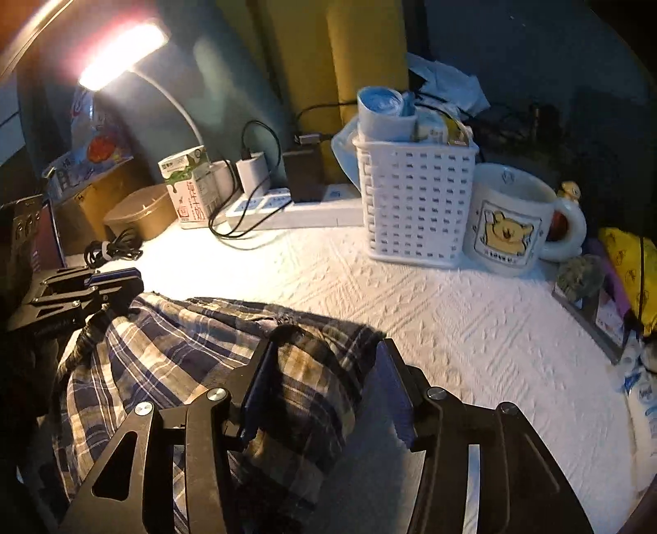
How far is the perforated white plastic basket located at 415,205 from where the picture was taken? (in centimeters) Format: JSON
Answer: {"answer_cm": 18.8}
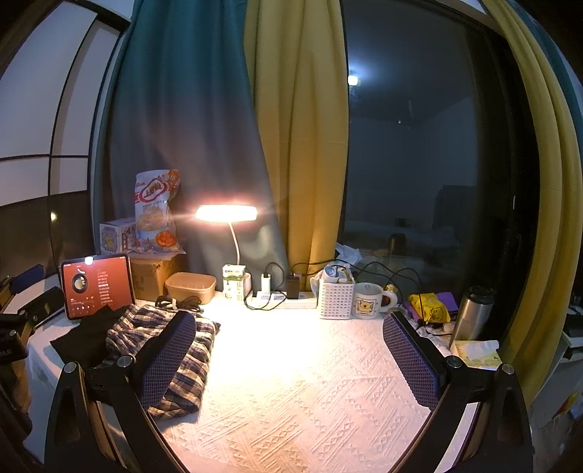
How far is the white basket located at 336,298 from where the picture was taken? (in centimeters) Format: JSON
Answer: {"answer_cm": 60.6}
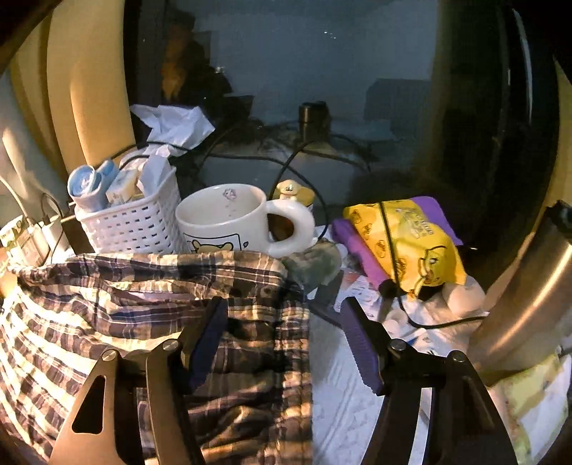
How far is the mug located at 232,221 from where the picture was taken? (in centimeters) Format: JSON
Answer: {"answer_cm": 19.4}
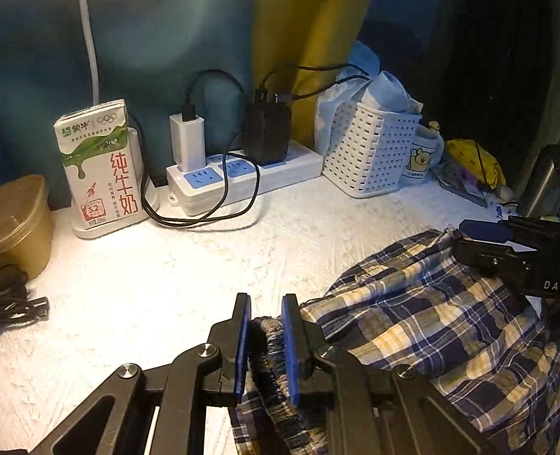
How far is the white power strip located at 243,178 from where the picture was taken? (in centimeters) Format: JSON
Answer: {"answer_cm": 26.5}
